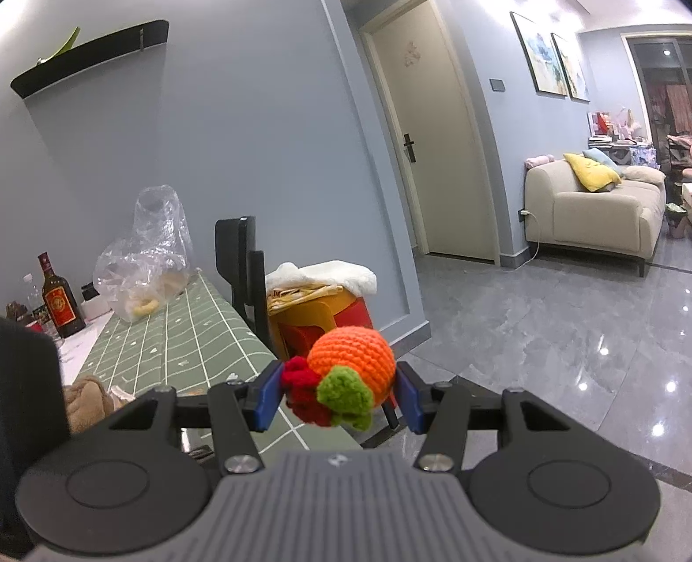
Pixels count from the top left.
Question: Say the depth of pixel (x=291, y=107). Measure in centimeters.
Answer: 112.9 centimeters

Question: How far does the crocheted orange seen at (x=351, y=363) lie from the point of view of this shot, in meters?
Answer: 0.120 meters

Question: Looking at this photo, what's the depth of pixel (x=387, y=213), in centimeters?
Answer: 141.5 centimeters

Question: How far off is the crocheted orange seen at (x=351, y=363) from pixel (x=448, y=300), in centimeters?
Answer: 194.6 centimeters

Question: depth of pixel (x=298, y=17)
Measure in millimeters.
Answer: 1057 millimeters

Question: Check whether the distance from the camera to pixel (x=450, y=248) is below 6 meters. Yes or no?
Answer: yes

